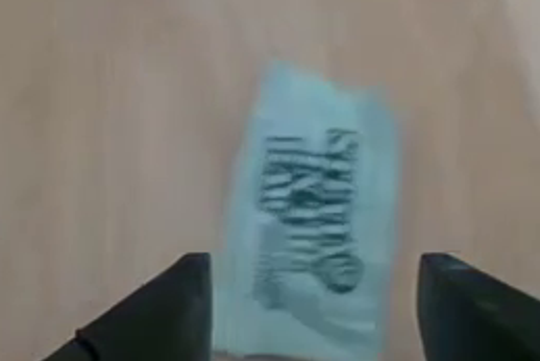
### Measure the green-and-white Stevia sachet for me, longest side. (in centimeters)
5.7

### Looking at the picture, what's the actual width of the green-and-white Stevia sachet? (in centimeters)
3.4

